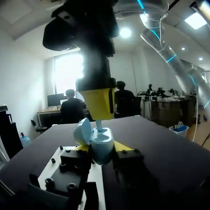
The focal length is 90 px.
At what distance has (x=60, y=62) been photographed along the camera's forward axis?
2.50 meters

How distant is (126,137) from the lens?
35.8cm

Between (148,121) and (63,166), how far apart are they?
0.54 meters

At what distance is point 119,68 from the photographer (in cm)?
271.4

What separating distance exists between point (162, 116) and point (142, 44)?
2.19m

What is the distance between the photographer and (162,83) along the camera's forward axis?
240.9cm

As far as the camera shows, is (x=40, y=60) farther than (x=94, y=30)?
Yes

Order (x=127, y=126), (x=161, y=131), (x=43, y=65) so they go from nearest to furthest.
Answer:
1. (x=161, y=131)
2. (x=127, y=126)
3. (x=43, y=65)

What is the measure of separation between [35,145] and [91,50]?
44.0 centimetres

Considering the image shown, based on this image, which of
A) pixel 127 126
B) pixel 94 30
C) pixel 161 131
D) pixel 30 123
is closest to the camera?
pixel 94 30

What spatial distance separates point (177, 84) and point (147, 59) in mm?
1234

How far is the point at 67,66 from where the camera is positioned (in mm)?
2532

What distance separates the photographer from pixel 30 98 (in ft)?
5.67

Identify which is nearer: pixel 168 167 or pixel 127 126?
pixel 168 167

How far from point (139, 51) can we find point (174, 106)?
202.9 centimetres

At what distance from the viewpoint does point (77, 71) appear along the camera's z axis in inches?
101.53

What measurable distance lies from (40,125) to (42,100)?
2.449 feet

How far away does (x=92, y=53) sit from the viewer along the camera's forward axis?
0.07m

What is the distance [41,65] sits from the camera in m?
2.16

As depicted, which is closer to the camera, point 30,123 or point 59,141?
point 59,141

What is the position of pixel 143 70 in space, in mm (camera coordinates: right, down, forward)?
(1162, -1053, 2478)

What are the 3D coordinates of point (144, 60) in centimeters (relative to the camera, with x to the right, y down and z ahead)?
(118.6, -133.8, 236.5)

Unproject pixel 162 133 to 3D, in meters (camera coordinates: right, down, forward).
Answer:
(0.247, 0.121, 0.328)
